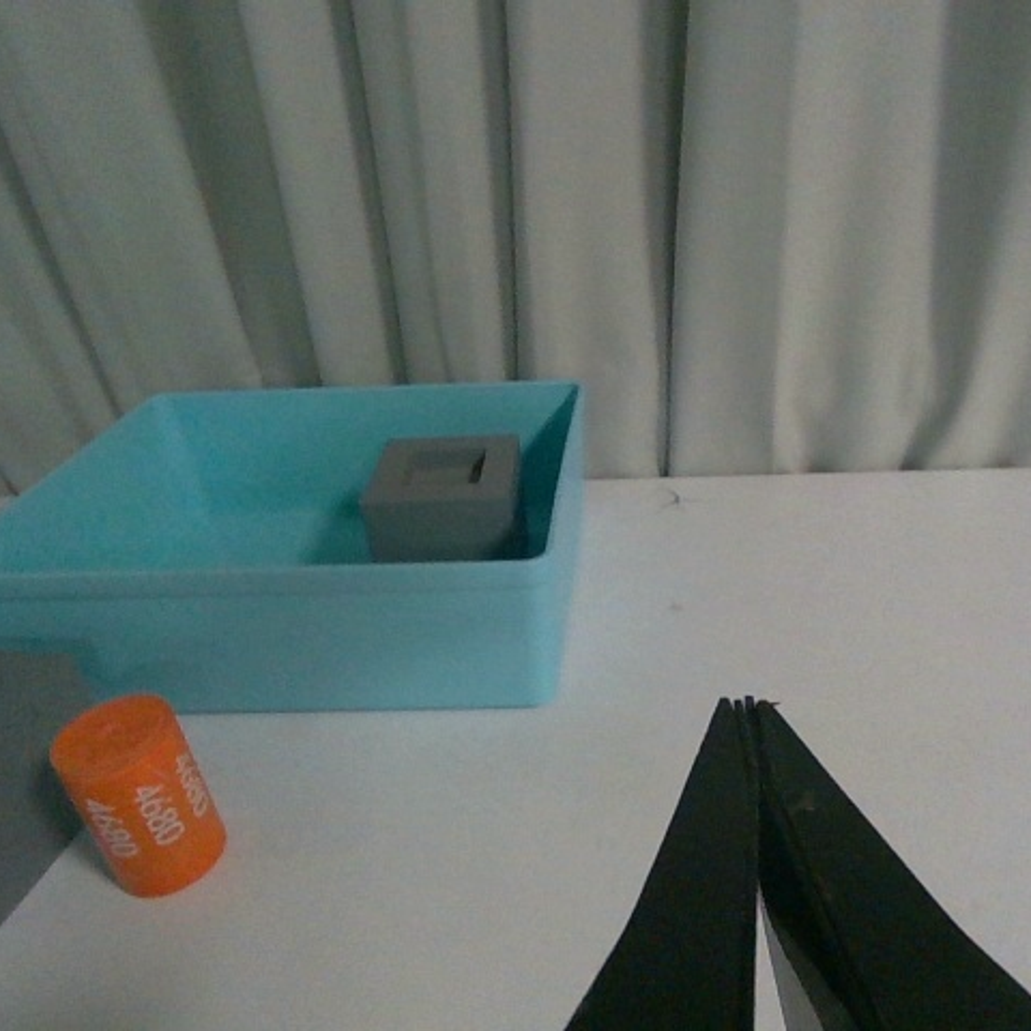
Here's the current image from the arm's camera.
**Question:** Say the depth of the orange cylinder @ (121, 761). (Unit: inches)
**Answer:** 13.4 inches

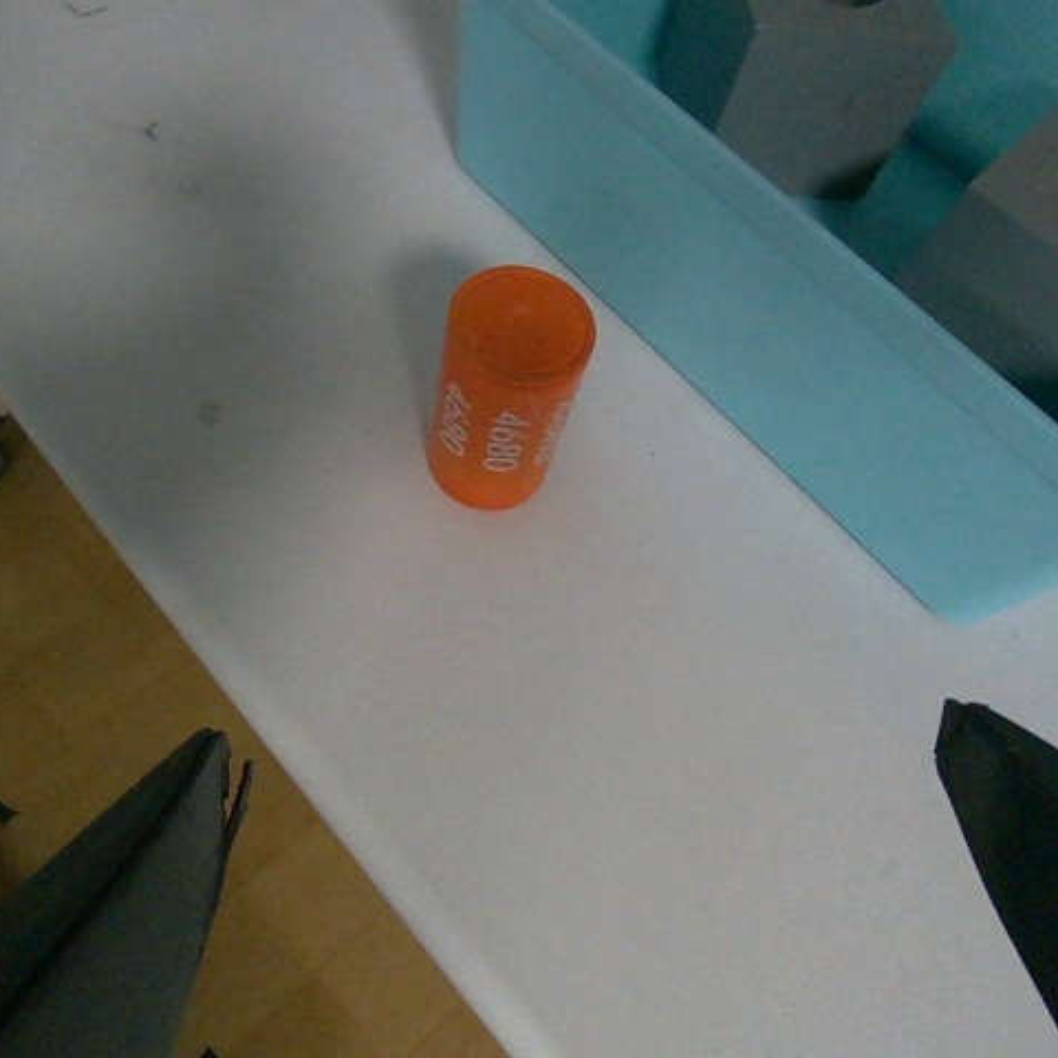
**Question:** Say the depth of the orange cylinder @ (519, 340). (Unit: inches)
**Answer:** 10.4 inches

